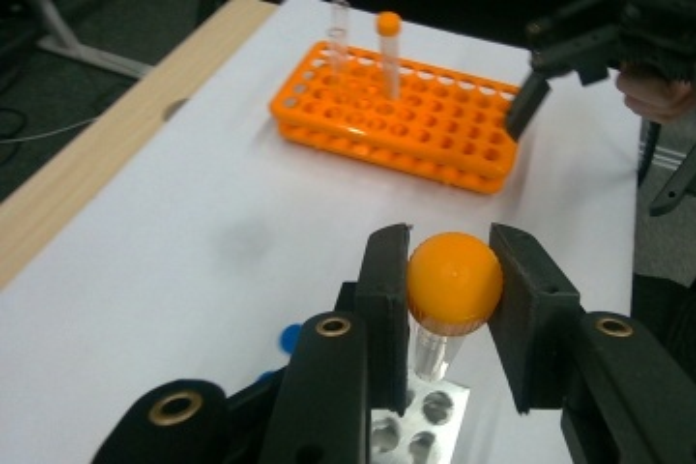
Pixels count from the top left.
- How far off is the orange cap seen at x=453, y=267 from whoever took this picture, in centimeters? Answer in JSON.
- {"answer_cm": 8.7}
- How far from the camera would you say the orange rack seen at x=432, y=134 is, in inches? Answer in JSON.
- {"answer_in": 15.6}
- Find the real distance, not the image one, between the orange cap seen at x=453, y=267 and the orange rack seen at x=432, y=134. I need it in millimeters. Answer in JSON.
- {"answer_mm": 323}
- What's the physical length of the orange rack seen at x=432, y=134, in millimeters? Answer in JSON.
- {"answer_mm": 236}
